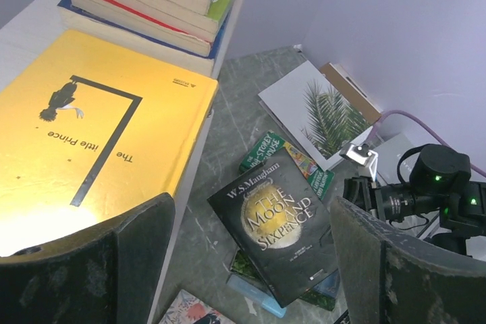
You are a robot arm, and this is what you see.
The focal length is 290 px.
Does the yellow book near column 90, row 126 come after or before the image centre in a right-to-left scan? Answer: after
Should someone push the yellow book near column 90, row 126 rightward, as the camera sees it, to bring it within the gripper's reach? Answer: yes
